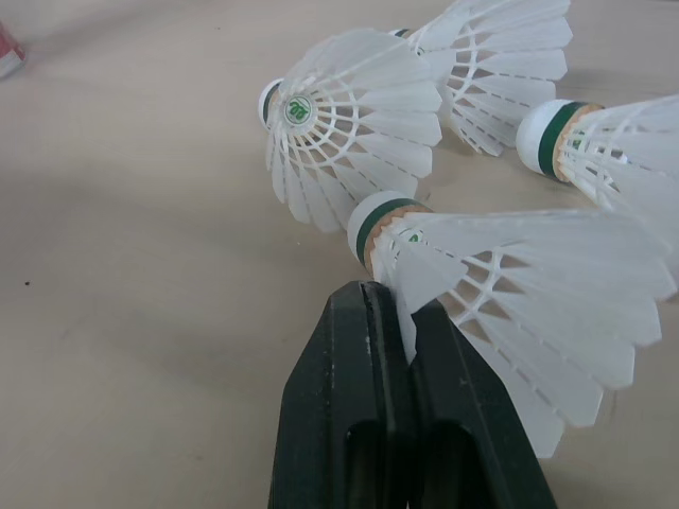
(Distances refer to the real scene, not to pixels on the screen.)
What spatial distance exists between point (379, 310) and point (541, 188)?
11.2cm

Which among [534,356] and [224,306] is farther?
[224,306]

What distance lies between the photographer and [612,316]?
8.9cm

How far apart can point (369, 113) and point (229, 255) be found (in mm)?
74

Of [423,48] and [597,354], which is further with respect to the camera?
[423,48]

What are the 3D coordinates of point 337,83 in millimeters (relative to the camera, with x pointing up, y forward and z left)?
(64, 153, 1)

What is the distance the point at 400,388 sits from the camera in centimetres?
6.1

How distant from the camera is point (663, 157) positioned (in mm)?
121

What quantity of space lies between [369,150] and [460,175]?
0.039 m

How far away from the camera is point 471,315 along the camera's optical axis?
0.106m

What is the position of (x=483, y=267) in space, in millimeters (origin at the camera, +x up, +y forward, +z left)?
(-3, 103, -35)

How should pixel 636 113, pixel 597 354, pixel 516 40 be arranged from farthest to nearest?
1. pixel 516 40
2. pixel 636 113
3. pixel 597 354

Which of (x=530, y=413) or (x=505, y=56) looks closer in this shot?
(x=530, y=413)

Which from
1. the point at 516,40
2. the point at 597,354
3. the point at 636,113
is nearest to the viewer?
the point at 597,354

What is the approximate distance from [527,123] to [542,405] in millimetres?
103

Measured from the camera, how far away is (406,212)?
118 millimetres

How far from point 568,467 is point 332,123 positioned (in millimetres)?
130

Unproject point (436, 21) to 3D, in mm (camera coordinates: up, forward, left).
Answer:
(95, 166, -39)

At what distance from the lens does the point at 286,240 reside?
0.157m

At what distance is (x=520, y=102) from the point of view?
17.4cm

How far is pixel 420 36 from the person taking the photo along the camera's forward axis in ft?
0.538

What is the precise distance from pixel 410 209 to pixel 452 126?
0.070 m

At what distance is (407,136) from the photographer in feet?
0.511
